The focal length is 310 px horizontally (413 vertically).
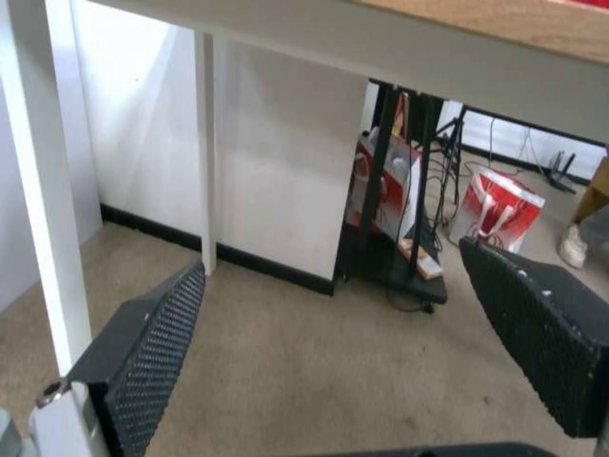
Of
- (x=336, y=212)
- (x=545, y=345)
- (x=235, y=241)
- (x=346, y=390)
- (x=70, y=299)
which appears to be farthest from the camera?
(x=235, y=241)

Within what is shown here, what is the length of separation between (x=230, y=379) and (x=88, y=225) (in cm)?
70.2

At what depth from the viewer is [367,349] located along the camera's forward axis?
965 mm

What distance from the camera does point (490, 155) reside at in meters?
2.761

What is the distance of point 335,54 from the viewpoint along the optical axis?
29.0 centimetres

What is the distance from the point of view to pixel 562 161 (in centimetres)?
266.2

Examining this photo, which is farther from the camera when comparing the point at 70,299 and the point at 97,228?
the point at 97,228

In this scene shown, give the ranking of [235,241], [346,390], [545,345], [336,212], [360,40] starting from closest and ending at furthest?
1. [545,345]
2. [360,40]
3. [346,390]
4. [336,212]
5. [235,241]

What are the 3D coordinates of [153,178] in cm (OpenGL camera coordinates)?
(-53.0, 14.8, -106.5)

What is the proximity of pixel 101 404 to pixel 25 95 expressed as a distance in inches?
17.60

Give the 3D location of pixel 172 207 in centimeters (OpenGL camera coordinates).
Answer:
(-47.6, 7.5, -109.7)

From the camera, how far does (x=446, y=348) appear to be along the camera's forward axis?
103.0 centimetres

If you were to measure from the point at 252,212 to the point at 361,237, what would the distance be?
399mm

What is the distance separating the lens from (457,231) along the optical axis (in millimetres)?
1516

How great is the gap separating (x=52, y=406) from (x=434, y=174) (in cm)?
236.3

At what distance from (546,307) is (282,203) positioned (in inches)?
37.30

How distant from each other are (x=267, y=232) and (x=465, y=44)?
88.0 centimetres

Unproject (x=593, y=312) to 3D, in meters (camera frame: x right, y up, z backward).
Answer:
(0.067, -0.013, -0.071)

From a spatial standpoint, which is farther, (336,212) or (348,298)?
(348,298)

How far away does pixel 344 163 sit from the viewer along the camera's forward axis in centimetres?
92.4

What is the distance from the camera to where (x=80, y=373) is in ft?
0.239

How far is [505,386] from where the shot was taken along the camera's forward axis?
0.963 m

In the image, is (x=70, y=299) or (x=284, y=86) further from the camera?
(x=284, y=86)
